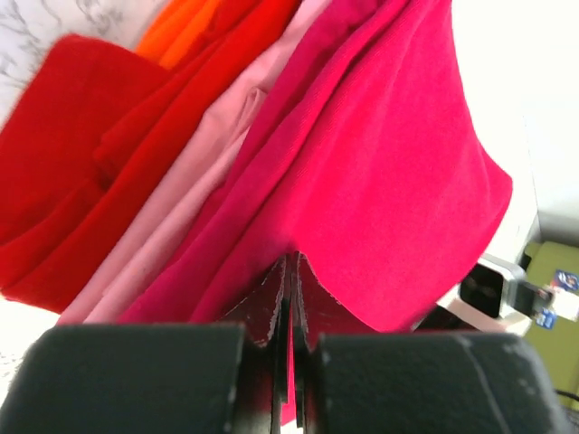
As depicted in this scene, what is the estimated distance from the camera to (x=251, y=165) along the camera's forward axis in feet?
0.414

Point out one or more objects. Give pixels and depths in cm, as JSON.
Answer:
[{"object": "pink shirt", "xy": [199, 173], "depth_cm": 13.8}, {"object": "crimson cloth", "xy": [389, 155], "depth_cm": 17.8}]

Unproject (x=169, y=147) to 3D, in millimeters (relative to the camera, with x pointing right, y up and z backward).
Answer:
(-48, 27, -136)

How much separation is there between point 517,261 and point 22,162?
33.58 inches

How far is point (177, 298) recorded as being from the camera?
117 millimetres

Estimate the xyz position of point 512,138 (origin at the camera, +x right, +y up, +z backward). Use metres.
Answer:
(0.331, 0.121, -0.534)

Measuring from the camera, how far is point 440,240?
223 millimetres

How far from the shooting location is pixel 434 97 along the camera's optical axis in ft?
0.602

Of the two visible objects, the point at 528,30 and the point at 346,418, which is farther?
the point at 528,30

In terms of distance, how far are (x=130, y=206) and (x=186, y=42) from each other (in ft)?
0.234

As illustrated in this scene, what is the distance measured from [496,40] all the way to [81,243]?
1.569 ft

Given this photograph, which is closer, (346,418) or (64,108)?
(346,418)

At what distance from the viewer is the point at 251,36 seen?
0.143 m

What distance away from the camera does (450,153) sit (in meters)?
0.199

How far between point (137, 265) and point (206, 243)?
1.13 inches

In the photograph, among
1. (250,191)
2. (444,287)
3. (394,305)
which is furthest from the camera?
(444,287)

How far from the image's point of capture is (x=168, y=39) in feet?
0.476

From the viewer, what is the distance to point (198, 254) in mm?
119
